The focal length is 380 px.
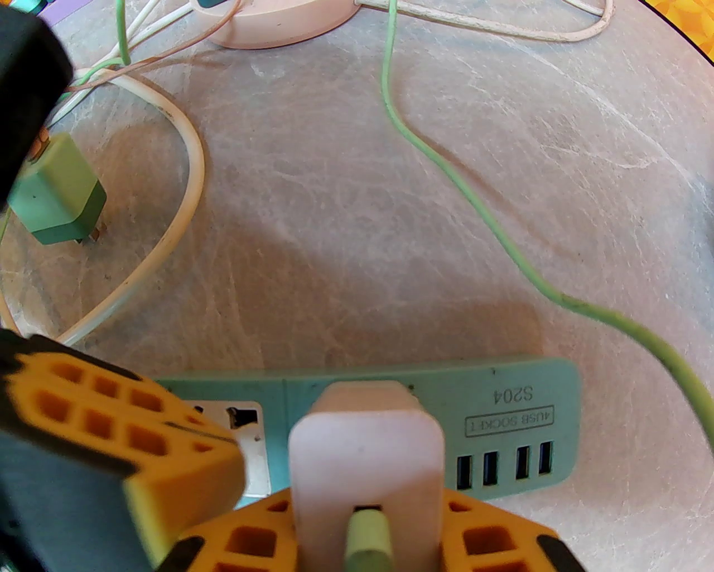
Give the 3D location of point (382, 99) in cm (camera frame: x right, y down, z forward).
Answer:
(1.0, -9.7, 15.4)

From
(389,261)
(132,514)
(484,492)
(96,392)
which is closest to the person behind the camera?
(132,514)

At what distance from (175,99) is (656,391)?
298mm

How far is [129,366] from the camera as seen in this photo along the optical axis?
142mm

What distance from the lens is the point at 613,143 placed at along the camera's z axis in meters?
0.156

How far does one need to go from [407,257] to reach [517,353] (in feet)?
0.199

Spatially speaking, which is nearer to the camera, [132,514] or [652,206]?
[132,514]

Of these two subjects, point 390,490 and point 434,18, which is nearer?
point 390,490

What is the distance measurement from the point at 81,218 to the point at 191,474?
120 mm

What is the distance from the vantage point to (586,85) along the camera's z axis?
160mm

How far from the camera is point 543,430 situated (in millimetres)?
112

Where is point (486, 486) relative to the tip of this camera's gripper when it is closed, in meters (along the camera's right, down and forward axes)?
(0.040, 0.011, 0.020)

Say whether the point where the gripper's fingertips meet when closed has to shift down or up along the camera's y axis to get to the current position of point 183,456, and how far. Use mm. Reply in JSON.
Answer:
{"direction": "up", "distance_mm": 17}

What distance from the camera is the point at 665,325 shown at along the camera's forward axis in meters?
0.148

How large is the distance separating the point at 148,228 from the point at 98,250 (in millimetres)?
33

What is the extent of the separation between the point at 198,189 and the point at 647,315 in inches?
8.74

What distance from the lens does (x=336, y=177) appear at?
15.0 cm

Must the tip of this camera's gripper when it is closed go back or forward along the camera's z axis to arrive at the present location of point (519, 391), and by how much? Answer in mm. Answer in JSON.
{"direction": "forward", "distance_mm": 23}

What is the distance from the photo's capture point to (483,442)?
11.1 centimetres

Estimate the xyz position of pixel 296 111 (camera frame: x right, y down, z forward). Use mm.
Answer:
(-30, -90, 153)

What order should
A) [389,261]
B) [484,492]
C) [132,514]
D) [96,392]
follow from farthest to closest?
[389,261]
[484,492]
[96,392]
[132,514]

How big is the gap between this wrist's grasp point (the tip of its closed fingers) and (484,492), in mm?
46

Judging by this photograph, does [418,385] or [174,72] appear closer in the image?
[418,385]

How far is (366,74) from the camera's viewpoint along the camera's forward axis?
15.5 centimetres

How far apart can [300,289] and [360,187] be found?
0.048m

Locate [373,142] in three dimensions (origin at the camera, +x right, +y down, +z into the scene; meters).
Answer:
(0.005, -0.072, 0.152)

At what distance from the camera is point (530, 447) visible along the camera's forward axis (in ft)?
0.365
